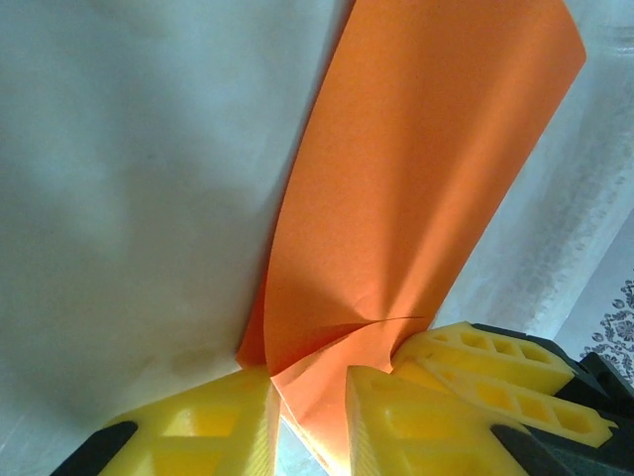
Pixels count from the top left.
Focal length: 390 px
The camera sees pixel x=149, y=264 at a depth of 6.1 centimetres.
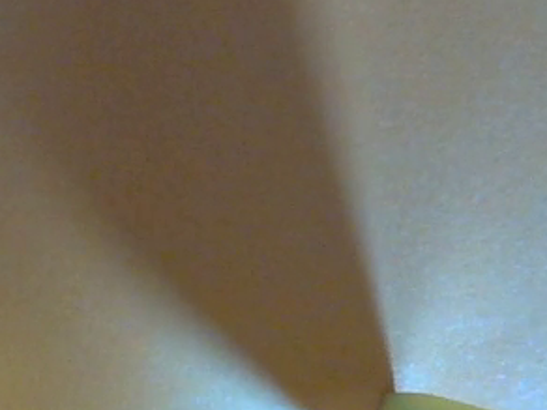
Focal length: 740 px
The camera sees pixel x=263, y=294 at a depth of 8.6 centimetres.
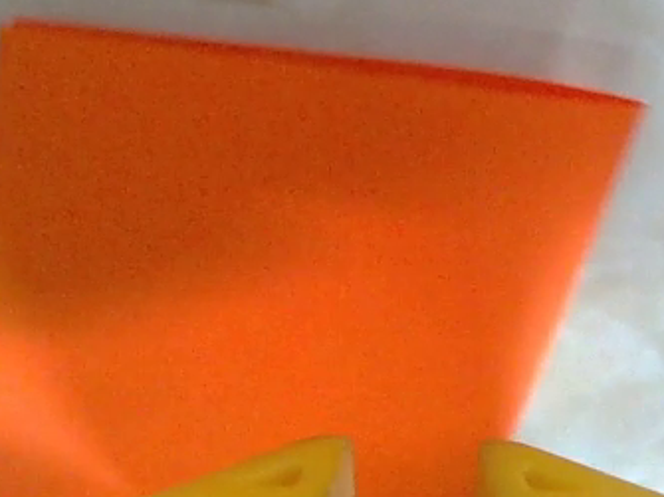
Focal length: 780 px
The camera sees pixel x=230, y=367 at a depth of 12.2 centimetres.
